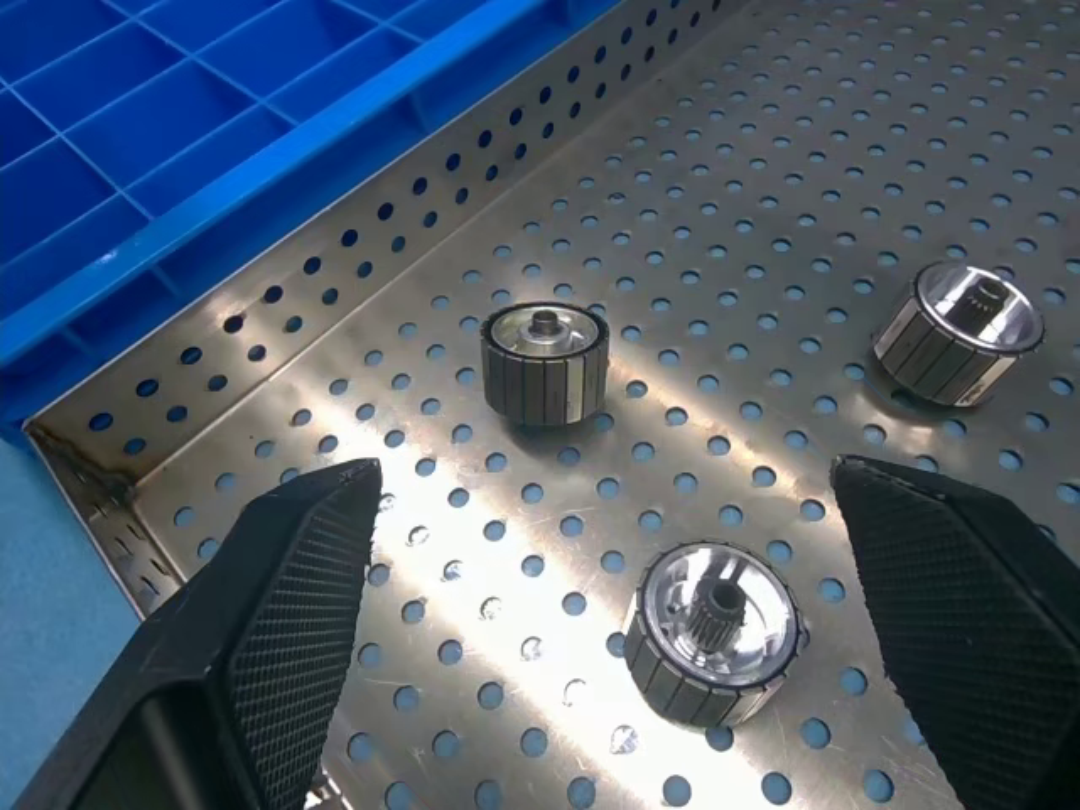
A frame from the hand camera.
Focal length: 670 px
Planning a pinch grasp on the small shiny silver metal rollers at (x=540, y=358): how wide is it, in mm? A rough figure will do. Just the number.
36
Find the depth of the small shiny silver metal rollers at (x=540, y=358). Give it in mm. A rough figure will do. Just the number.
186
